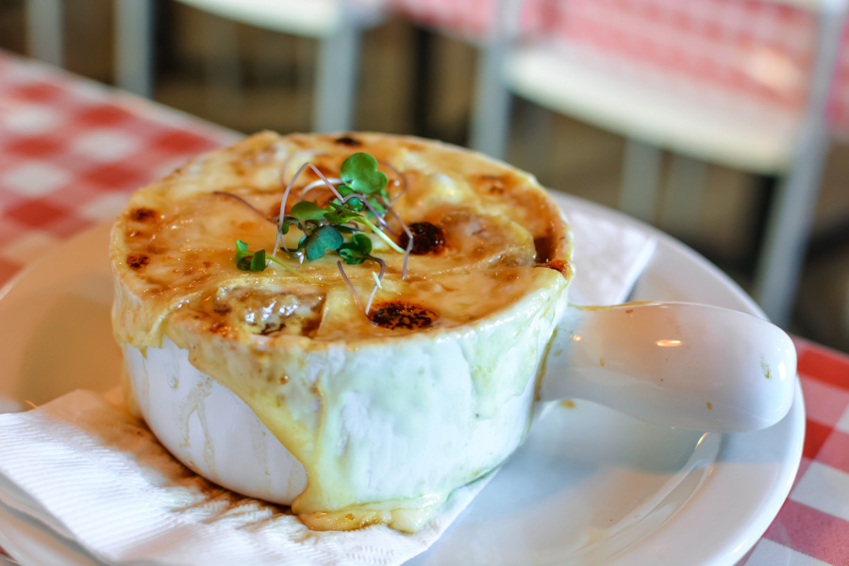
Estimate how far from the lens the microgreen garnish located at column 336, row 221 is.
The depth is 337mm.
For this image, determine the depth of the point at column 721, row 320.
Close to 319mm.
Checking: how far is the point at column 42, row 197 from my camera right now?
That's 464mm.
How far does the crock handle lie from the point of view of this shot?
About 318mm.
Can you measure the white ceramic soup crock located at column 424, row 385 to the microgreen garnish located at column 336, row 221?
Looks like 57mm.
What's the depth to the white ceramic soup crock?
Roughly 304mm.
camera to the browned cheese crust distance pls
Depth: 313mm.
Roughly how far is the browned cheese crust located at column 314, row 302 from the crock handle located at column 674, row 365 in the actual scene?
approx 88mm
